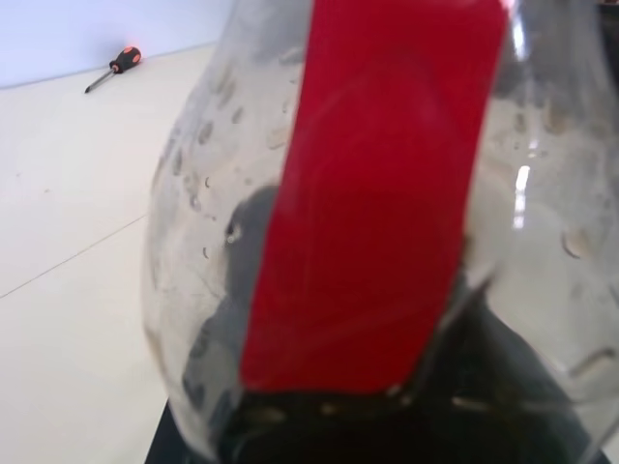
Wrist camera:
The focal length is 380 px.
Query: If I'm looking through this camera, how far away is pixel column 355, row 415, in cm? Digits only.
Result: 6.3
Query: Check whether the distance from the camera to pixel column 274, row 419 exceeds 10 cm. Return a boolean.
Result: False
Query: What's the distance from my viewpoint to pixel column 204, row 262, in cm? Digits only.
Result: 18.4
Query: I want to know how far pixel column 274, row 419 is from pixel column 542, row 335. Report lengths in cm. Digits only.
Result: 12.6
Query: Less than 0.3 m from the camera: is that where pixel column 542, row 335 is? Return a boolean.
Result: True
